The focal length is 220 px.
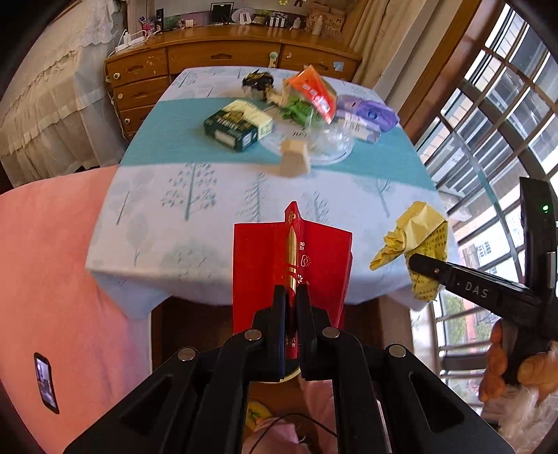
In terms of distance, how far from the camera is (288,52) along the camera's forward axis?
646 mm

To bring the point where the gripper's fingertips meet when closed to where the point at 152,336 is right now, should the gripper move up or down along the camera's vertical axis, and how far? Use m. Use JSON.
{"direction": "down", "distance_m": 0.258}

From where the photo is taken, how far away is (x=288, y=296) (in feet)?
0.354

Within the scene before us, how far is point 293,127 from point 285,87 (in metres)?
0.088

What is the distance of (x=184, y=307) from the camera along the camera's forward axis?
78.1cm

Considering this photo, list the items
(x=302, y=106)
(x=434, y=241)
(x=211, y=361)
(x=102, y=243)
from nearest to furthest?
(x=211, y=361) → (x=434, y=241) → (x=102, y=243) → (x=302, y=106)

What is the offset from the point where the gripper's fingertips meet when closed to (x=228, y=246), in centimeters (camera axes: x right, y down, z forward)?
(-6.9, -2.2, 13.2)

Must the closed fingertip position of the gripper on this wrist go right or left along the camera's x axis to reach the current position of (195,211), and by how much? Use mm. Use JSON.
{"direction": "left", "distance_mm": 122}

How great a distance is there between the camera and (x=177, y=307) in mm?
772

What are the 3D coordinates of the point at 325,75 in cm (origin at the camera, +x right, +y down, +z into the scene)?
(18.7, -71.4, 74.7)

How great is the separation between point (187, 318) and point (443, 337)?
39.38 inches

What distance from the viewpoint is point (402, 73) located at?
0.579 meters

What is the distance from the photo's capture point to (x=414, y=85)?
54.9cm

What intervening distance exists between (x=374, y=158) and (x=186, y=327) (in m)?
0.860

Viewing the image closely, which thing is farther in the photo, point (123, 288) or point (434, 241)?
point (123, 288)

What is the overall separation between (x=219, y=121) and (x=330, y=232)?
0.310 m

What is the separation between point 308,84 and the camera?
331 mm

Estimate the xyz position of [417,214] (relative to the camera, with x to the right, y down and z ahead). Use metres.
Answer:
(0.133, -0.022, 0.183)

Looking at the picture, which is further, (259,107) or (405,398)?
(259,107)

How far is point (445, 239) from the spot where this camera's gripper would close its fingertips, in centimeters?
16.2

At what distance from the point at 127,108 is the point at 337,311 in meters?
1.297

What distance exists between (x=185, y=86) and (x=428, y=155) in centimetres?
95.8

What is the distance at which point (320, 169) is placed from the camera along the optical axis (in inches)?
13.67

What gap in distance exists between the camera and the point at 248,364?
6.3cm

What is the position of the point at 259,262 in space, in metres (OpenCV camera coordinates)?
(-0.015, 0.015, 0.125)

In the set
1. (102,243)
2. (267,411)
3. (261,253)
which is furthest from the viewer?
(267,411)

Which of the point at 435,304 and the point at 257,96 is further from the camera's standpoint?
the point at 435,304
